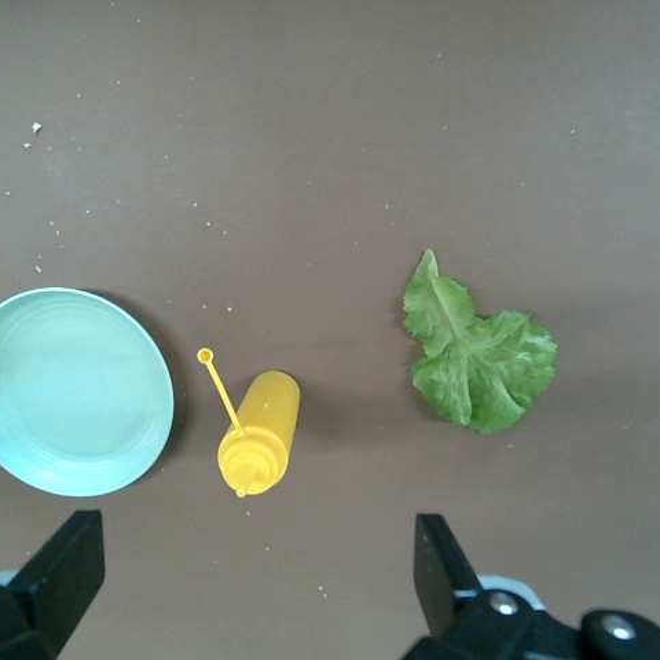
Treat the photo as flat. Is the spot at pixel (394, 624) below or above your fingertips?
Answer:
below
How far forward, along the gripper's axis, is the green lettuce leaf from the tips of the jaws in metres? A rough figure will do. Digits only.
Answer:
0.30
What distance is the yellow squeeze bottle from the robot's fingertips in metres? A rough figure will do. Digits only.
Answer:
0.19
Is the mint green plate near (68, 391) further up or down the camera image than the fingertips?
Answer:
up
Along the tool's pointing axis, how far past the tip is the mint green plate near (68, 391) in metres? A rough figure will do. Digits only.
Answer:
0.34
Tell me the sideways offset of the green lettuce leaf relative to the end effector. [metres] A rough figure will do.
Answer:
right: 0.17
